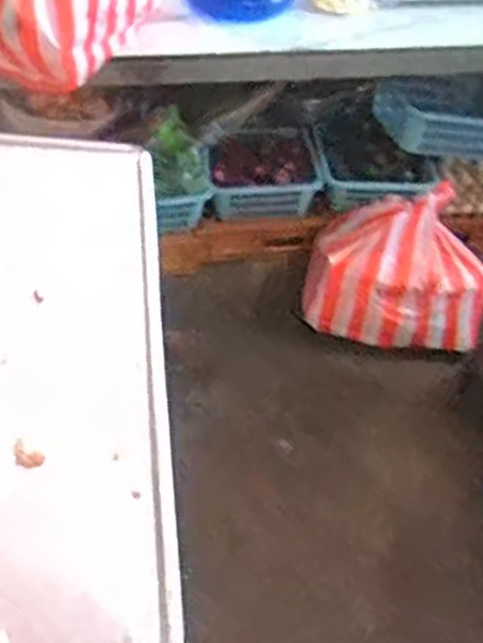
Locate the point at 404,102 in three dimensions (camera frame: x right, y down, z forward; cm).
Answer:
(43.3, -58.3, 196.8)

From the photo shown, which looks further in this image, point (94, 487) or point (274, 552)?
point (274, 552)

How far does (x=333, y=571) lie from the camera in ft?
5.134

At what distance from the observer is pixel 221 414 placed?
1.631m

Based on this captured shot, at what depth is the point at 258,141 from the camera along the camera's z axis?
2.269 meters

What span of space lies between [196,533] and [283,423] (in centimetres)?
32.1

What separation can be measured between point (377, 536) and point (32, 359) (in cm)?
126.9

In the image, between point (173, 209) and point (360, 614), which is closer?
point (360, 614)

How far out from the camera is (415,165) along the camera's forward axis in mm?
2006

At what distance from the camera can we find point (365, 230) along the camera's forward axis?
1.844 metres

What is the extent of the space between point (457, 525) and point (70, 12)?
1.276m

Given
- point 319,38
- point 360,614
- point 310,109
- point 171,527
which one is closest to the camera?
point 171,527

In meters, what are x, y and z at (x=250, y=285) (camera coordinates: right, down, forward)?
(0.025, -0.097, 2.006)

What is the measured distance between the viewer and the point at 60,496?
0.426 metres

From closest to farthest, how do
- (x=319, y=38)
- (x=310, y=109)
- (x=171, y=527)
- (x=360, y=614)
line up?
1. (x=171, y=527)
2. (x=360, y=614)
3. (x=319, y=38)
4. (x=310, y=109)

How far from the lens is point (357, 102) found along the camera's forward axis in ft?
6.542

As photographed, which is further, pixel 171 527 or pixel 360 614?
pixel 360 614

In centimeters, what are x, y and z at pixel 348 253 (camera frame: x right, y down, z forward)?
(25.6, -16.4, 180.8)

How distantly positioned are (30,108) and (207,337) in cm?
72.2

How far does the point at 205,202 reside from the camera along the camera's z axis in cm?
194.8

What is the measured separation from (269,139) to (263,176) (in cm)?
24.9

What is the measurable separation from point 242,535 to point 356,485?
284 mm

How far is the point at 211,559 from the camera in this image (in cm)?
148.5
